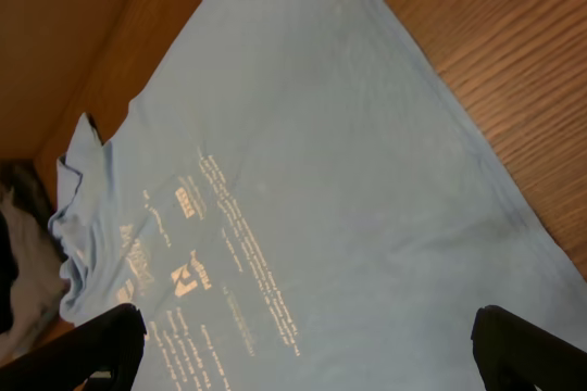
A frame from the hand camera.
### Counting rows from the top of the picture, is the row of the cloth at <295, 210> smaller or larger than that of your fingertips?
smaller

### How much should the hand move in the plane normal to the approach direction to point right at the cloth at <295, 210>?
left: 0.015 m; down: 0.095 m

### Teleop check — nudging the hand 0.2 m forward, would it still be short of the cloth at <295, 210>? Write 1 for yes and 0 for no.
1

